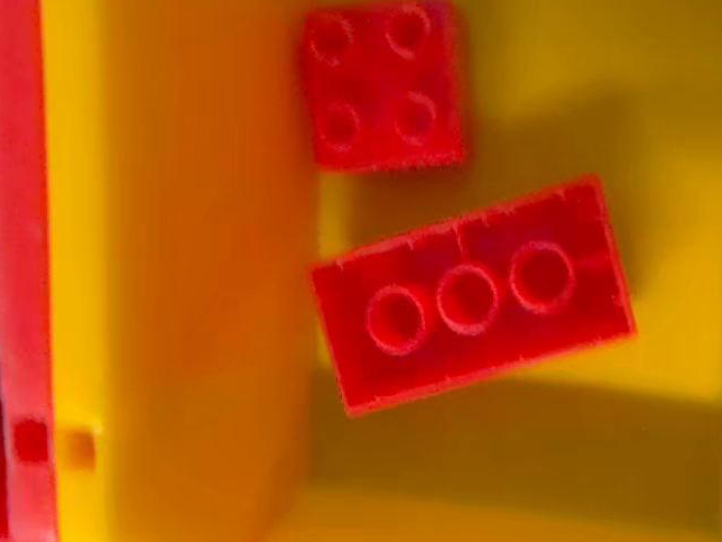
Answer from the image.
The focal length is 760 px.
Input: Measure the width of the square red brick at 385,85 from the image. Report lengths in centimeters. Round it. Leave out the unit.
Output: 3
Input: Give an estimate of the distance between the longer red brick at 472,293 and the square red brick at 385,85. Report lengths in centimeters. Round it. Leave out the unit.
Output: 4
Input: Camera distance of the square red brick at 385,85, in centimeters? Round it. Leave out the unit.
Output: 15
